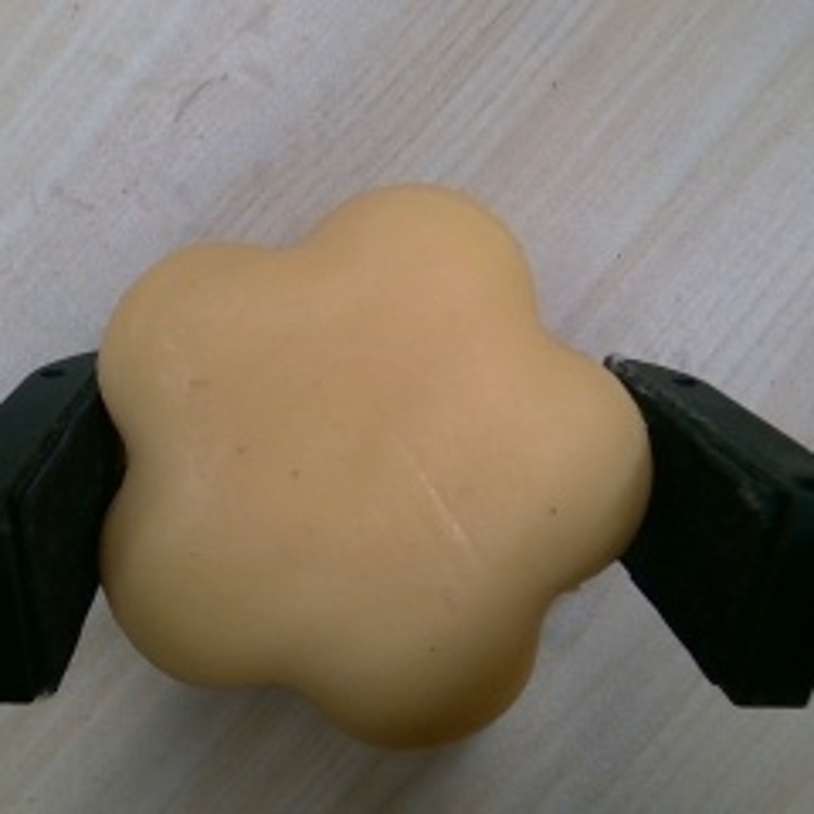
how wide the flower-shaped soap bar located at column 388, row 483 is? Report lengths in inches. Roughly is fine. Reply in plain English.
The flower-shaped soap bar located at column 388, row 483 is roughly 2 inches across.
